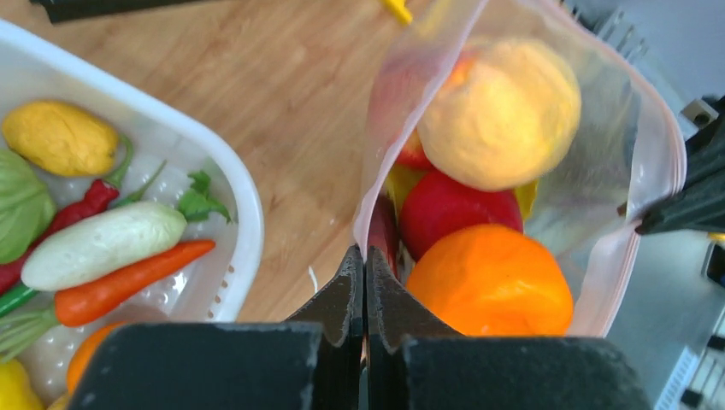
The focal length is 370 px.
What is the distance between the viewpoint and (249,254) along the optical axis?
0.892 ft

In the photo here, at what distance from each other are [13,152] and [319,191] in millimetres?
276

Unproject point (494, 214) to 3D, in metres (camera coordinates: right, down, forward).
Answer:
(0.064, 0.003, 0.189)

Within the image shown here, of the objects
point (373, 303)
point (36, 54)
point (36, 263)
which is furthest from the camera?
point (36, 263)

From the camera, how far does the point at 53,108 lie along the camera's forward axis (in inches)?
12.36

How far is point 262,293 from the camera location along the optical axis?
41.7 cm

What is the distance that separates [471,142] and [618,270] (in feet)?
0.273

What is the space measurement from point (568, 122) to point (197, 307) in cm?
38.8

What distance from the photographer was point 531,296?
15.1 cm

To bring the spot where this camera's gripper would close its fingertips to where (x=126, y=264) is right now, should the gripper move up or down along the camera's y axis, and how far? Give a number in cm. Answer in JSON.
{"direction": "down", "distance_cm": 3.4}

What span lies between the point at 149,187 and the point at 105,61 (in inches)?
5.35

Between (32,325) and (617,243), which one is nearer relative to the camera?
(617,243)

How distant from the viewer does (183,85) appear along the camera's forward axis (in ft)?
1.294

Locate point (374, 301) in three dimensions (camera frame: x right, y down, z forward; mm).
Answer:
(1, 22, 88)

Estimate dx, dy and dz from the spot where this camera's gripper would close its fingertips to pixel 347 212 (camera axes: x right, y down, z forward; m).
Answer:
(-0.025, -0.013, 0.298)

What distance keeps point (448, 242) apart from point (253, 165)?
302 millimetres

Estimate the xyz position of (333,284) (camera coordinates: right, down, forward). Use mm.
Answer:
(-10, 20, 100)

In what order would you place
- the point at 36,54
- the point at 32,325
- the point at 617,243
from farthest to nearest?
the point at 32,325 > the point at 36,54 > the point at 617,243

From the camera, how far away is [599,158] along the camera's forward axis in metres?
0.165

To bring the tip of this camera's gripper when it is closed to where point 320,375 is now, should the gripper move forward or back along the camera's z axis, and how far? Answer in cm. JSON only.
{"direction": "back", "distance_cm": 11.6}

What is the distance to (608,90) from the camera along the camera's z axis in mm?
159

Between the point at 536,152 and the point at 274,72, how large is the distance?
0.345 m

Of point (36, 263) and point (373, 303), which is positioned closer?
point (373, 303)

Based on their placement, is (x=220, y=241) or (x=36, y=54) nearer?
(x=36, y=54)

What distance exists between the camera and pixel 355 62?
453mm

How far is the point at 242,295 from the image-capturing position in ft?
0.888

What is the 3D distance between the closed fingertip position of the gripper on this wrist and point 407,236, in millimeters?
65
